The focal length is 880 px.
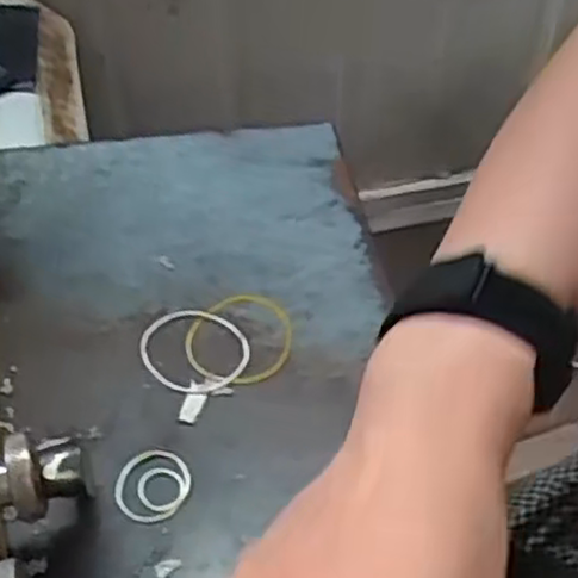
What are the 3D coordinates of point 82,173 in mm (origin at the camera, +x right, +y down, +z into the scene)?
(-122, -68, 521)

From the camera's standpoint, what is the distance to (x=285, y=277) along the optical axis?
0.468 metres

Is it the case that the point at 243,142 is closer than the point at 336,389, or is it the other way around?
the point at 336,389

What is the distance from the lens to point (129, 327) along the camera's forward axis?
0.445 metres

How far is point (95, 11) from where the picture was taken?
684mm

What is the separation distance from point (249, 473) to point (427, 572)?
0.506 feet

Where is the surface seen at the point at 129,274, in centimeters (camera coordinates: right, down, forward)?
(-8.5, -0.8, 46.8)

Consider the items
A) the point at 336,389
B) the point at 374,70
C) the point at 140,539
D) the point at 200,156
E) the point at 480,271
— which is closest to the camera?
the point at 480,271

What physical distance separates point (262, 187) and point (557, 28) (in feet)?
1.318

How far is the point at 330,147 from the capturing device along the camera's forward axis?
1.770 feet

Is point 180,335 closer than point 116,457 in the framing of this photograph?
No

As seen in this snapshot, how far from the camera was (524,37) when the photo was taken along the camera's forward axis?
78.5 cm

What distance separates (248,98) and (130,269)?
357 mm

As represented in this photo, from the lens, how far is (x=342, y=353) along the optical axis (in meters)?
0.436

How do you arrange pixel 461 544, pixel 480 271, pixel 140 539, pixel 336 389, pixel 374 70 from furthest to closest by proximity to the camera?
pixel 374 70, pixel 336 389, pixel 140 539, pixel 480 271, pixel 461 544

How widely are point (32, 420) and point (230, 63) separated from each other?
1.430 feet

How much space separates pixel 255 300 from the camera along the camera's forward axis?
0.456m

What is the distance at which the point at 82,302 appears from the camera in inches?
17.96

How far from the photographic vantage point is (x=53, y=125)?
560 mm

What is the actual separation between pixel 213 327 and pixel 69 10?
14.05 inches

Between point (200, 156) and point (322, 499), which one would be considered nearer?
point (322, 499)

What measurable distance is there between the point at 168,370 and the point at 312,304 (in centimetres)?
8.4

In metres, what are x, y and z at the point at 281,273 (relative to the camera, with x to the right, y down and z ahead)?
(-0.004, -0.008, 0.469)
